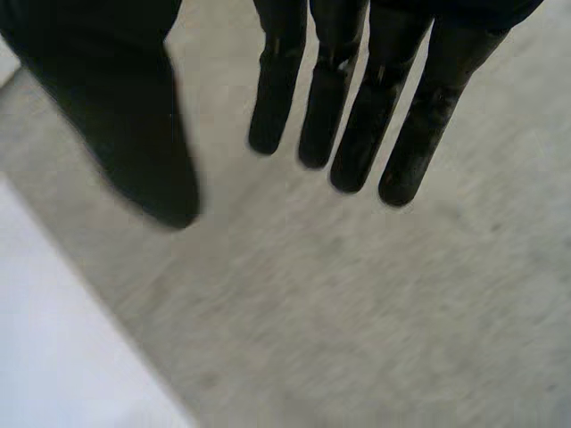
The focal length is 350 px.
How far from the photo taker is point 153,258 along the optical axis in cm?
66.6

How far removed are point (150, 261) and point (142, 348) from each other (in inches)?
6.25

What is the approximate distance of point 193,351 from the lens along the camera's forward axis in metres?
0.626

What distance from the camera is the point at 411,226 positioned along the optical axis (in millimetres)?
582

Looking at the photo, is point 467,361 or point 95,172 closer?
point 467,361

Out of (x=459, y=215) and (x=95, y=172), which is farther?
(x=95, y=172)

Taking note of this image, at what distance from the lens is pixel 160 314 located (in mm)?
648

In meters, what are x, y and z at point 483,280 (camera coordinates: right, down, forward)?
(0.317, 0.109, 0.551)

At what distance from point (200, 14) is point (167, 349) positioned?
66.1cm

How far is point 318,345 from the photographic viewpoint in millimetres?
586

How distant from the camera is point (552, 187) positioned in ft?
1.803

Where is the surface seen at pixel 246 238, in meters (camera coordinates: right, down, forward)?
(-0.064, 0.049, 0.636)

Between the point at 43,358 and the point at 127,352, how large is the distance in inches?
6.31

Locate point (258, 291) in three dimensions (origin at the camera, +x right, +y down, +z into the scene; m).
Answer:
(-0.042, 0.141, 0.619)

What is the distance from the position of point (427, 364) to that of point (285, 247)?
0.963 feet

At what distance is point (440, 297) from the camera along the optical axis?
56.0 cm

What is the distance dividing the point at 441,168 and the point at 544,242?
19.2 cm

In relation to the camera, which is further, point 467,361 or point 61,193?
point 61,193

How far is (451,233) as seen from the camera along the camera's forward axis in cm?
56.9

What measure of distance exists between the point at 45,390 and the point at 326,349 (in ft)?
1.316

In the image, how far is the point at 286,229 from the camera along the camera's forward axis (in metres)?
0.623
